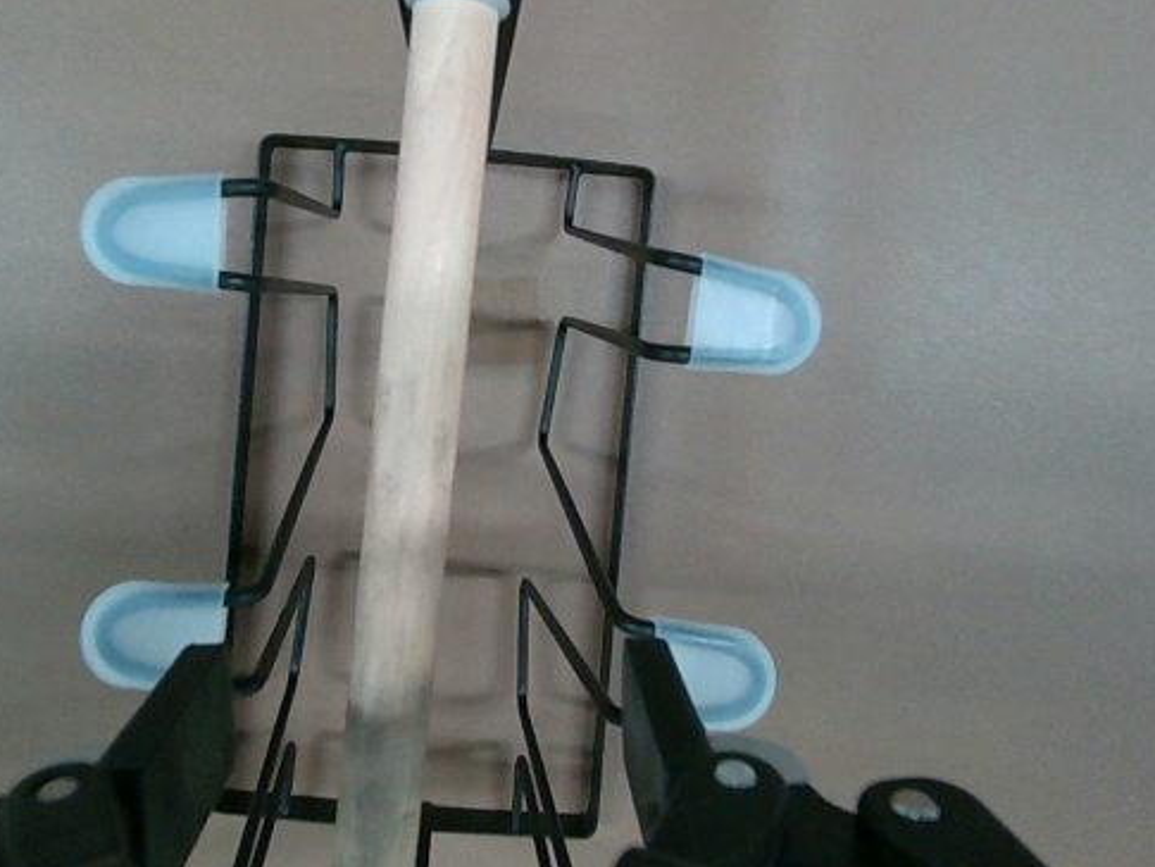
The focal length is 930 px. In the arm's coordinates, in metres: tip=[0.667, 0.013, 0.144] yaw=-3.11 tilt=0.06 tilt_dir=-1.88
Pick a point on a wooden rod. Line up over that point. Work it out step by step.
Wooden rod: pixel (413, 415)
Going straight down, the gripper lands at: (428, 678)
Error right in the image: about 0.000 m
Error up in the image: about 0.050 m
Image right, in the arm's axes = (cos(yaw), sin(yaw)) = (cos(-3.11), sin(-3.11)) = (-1.000, -0.032)
Image up, in the arm's axes = (-sin(yaw), cos(yaw)) = (0.032, -1.000)
Move = error right * image right + error up * image up = 0.000 * (-1.000, -0.032) + 0.050 * (0.032, -1.000) = (0.002, -0.050) m
Goal = tip + move = (0.667, 0.013) + (0.002, -0.050) = (0.669, -0.037) m
Distance to move = sqrt(0.002^2 + (-0.050)^2) = 0.050 m
Lined up before moving (within 0.02 m)? 0.050 >= 0.02, so no
